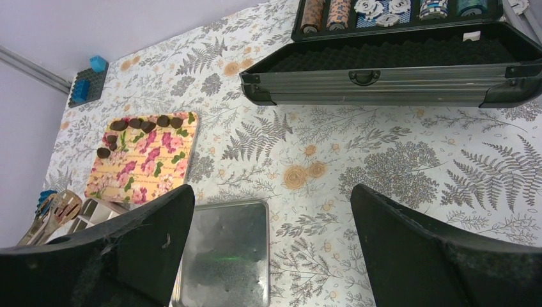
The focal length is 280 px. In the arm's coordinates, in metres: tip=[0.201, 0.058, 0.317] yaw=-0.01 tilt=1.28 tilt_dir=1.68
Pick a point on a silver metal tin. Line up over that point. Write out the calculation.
Silver metal tin: pixel (222, 275)
Spot straight below the gripper: (350, 239)
Offset right in the image ≈ -0.222 m
Offset up in the image ≈ -0.052 m
Image right, in the arm's axes = (cos(yaw), sin(yaw)) = (cos(-0.01), sin(-0.01)) = (1.000, -0.010)
Image up, in the arm's axes = (-sin(yaw), cos(yaw)) = (0.010, 1.000)
Move = offset right · image right + offset up · image up = -0.222 · (1.000, -0.010) + (-0.052) · (0.010, 1.000) = (-0.223, -0.050) m
Target = tip + move = (0.201, 0.058) + (-0.223, -0.050) = (-0.022, 0.008) m
Length of the move = √((-0.223)² + (-0.050)²) = 0.229 m
Lined up to begin with (within 0.02 m)? 0.229 ≥ 0.02, so no
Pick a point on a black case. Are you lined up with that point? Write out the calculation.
Black case: pixel (351, 77)
Spot straight below the gripper: (350, 239)
Offset right in the image ≈ 0.041 m
Offset up in the image ≈ 0.162 m
Image right, in the arm's axes = (cos(yaw), sin(yaw)) = (cos(-0.01), sin(-0.01)) = (1.000, -0.010)
Image up, in the arm's axes = (-sin(yaw), cos(yaw)) = (0.010, 1.000)
Move = offset right · image right + offset up · image up = 0.041 · (1.000, -0.010) + 0.162 · (0.010, 1.000) = (0.043, 0.162) m
Target = tip + move = (0.201, 0.058) + (0.043, 0.162) = (0.244, 0.220) m
Length of the move = √(0.043² + 0.162²) = 0.168 m
Lined up (within 0.02 m)? 0.168 ≥ 0.02, so no
